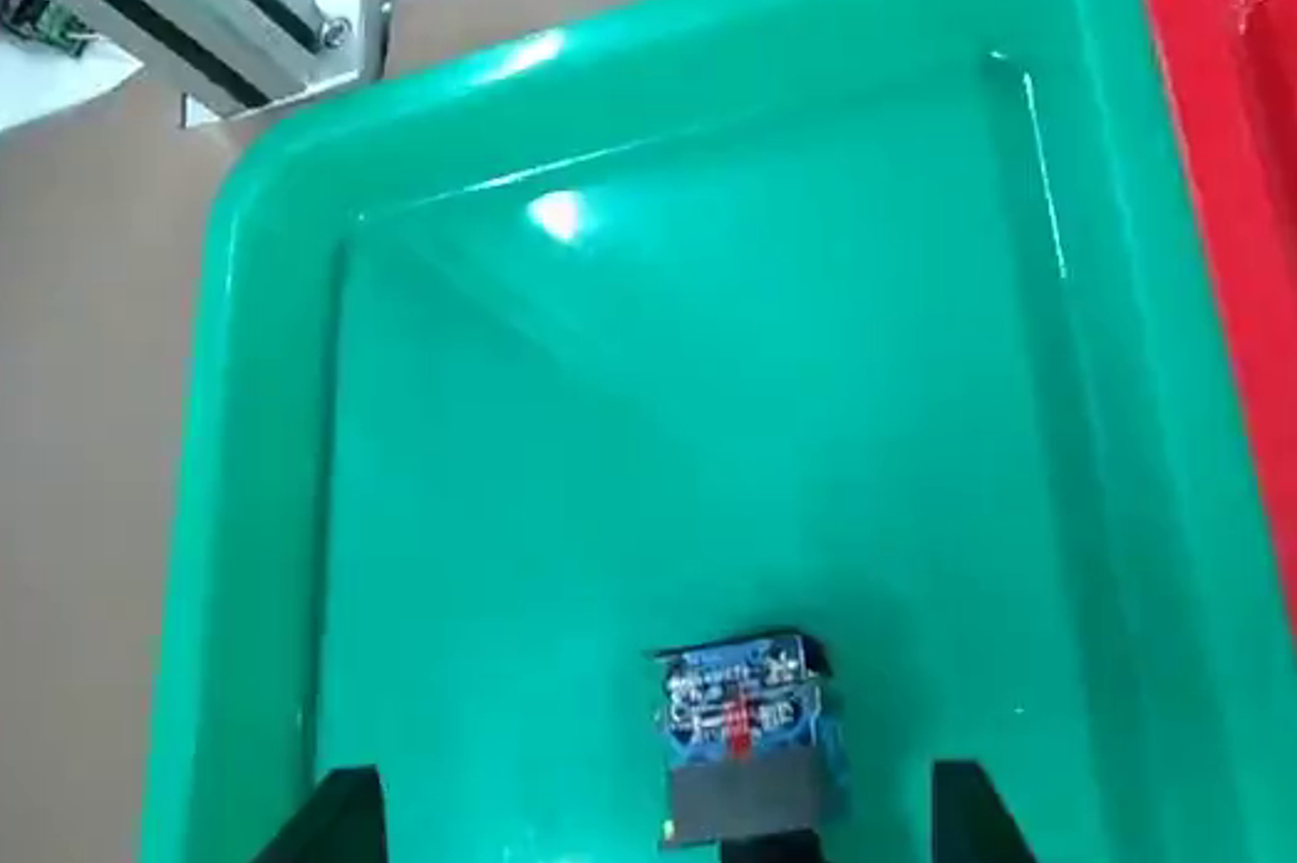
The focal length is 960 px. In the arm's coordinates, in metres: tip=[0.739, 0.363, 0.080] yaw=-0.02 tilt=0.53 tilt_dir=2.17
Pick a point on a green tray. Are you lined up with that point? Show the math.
Green tray: pixel (770, 293)
Going straight down, the gripper lands at: (747, 770)
Offset right in the picture ≈ 0.001 m
Offset up in the picture ≈ 0.118 m
Picture right, in the arm's axes = (cos(yaw), sin(yaw)) = (cos(-0.02), sin(-0.02)) = (1.000, -0.020)
Picture up, in the arm's axes = (-sin(yaw), cos(yaw)) = (0.020, 1.000)
Move = offset right × picture right + offset up × picture up = 0.001 × (1.000, -0.020) + 0.118 × (0.020, 1.000) = (0.003, 0.118) m
Goal = tip + move = (0.739, 0.363) + (0.003, 0.118) = (0.742, 0.481) m
Length of the move = √(0.003² + 0.118²) = 0.118 m
Lined up (within 0.02 m)? 0.118 ≥ 0.02, so no
